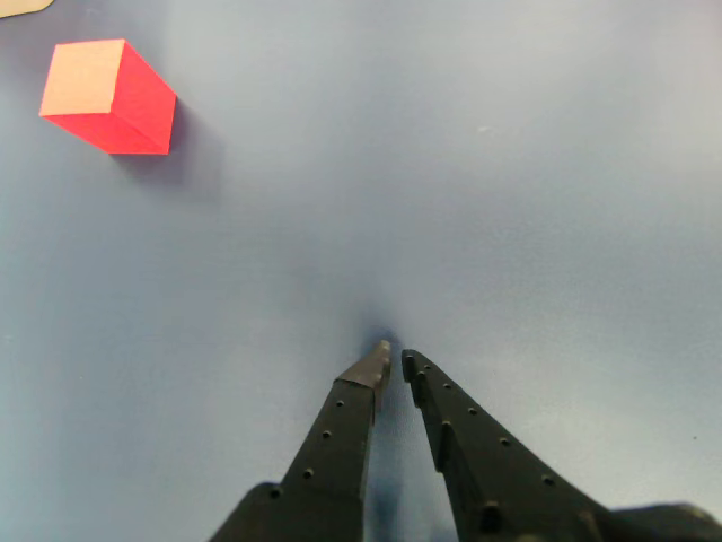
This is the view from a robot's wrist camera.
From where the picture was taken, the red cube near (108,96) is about 12.3 cm away.
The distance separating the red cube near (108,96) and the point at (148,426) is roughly 15.8 cm.
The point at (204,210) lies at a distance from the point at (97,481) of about 14.8 cm.
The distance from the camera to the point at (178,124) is 15.7 cm.
